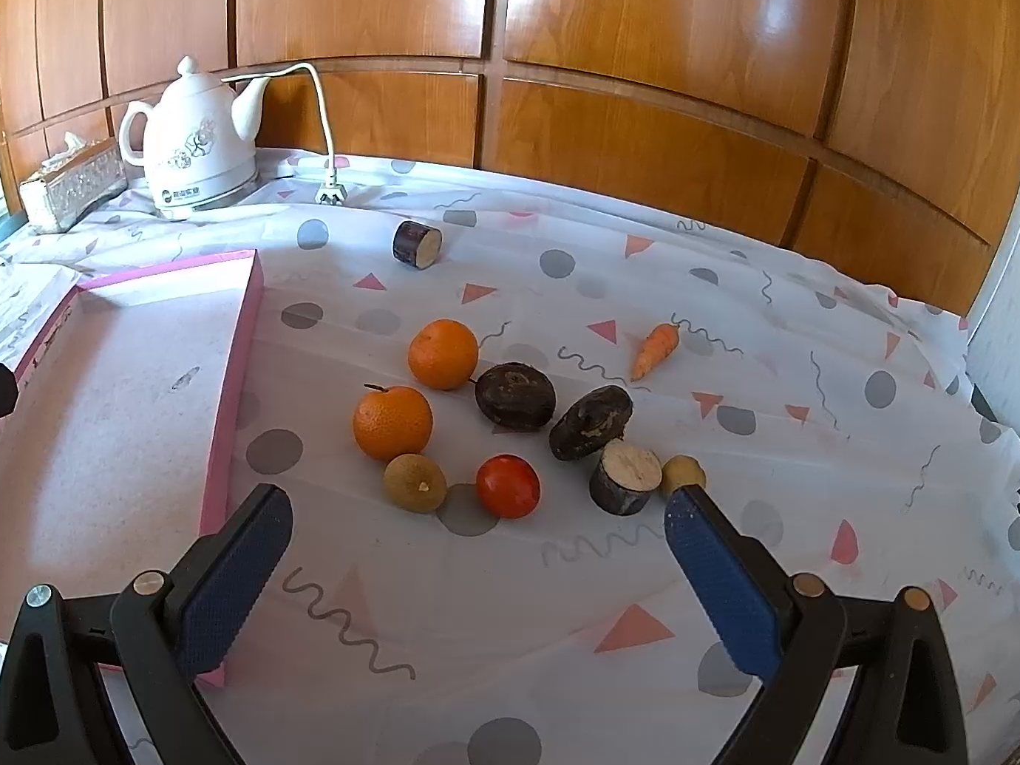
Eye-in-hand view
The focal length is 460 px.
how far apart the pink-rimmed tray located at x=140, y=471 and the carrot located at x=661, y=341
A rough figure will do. 0.34 m
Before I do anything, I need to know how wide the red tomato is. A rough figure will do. 0.03 m
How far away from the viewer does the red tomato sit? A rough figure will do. 0.20 m
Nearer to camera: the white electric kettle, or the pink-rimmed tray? The pink-rimmed tray
